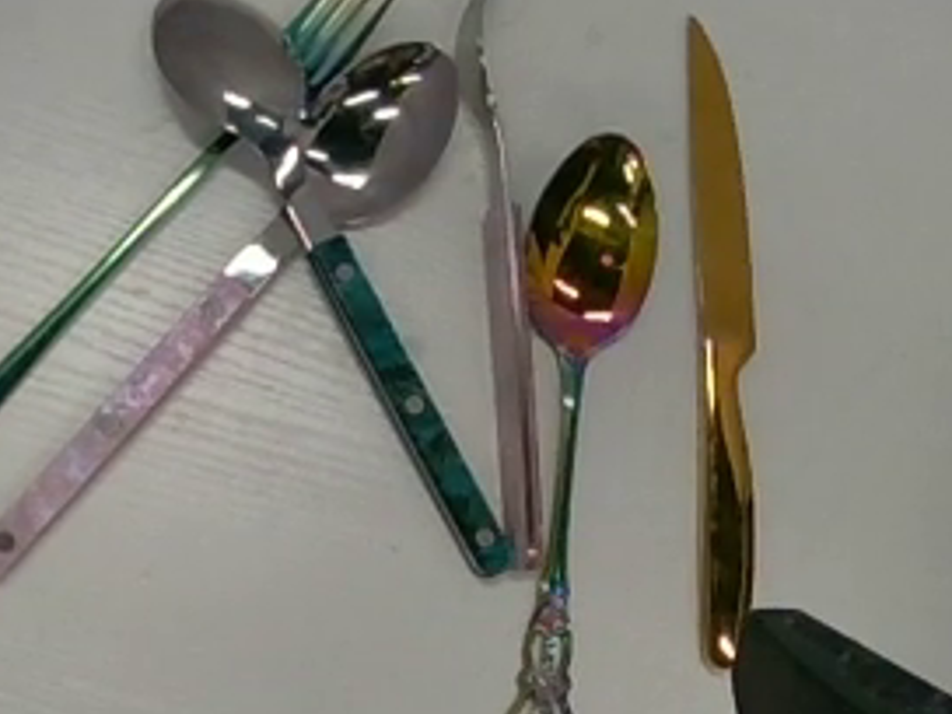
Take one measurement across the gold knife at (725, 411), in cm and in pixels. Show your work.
Physical size ~ 20.1 cm
Edge pixels: (718, 60), (731, 662)
Size in pixels = sqrt((731 - 718)**2 + (662 - 60)**2) = 602 px
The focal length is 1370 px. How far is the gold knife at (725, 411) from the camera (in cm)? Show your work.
Depth = focal length * physical size / size in pixels = 1370 * 20.1 / 602 = 45.7 cm
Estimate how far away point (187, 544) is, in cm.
41.1
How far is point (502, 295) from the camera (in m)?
0.437
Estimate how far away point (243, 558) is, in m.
0.413
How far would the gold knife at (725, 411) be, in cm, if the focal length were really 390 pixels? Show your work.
Depth = focal length * physical size / size in pixels = 390 * 20.1 / 602 = 13.0 cm
